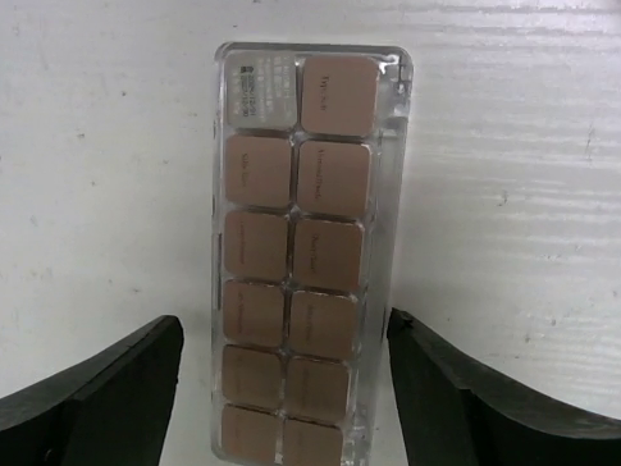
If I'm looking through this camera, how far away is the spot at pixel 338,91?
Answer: Approx. 13.2 cm.
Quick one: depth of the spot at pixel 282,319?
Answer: Approx. 14.7 cm.
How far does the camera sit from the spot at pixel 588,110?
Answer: Approx. 12.9 cm.
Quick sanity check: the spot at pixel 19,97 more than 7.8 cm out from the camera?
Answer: Yes.
